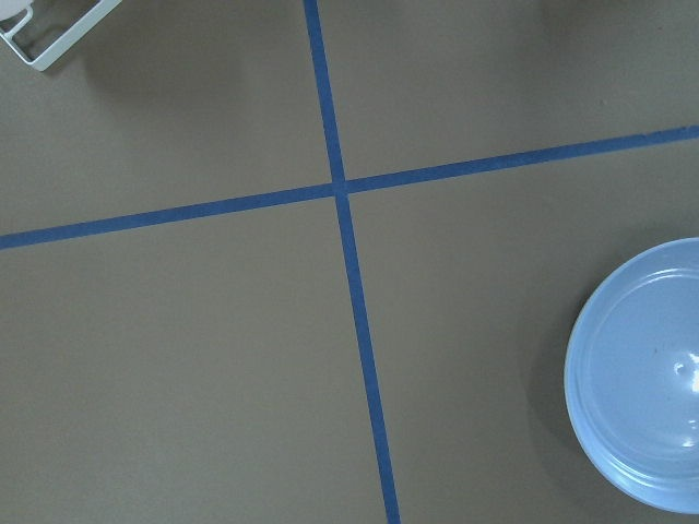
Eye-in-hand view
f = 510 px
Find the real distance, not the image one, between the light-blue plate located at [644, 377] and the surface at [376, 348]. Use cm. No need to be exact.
21 cm.
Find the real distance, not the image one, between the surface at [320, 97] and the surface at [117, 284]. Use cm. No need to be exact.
21 cm.
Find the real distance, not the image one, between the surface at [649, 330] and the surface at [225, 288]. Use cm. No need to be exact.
32 cm.
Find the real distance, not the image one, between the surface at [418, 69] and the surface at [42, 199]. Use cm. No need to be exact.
30 cm.
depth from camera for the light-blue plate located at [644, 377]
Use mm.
388 mm.
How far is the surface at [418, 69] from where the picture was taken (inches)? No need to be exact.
15 in.
